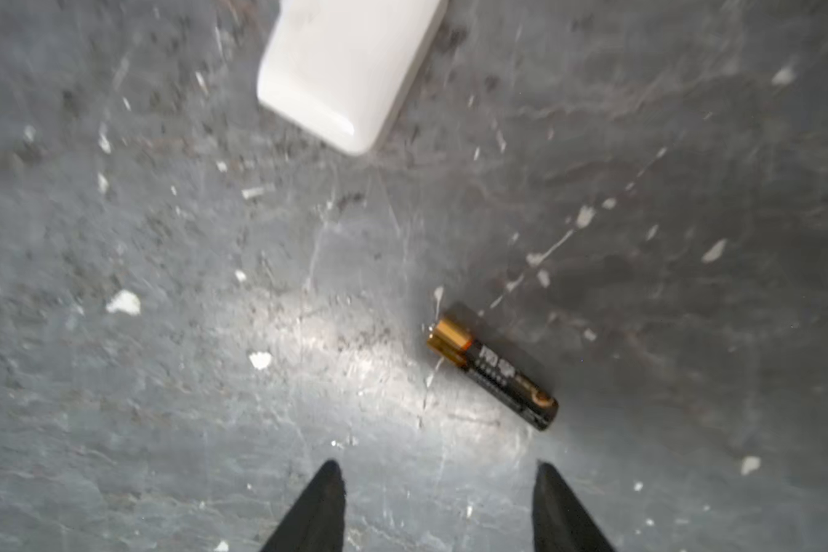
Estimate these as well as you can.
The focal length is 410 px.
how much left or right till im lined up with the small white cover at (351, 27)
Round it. Around 2cm to the left.
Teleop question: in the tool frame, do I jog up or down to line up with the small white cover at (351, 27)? The gripper should go up.
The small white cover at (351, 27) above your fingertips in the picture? Yes.
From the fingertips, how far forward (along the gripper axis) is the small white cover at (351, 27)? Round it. 6cm along the approach axis.
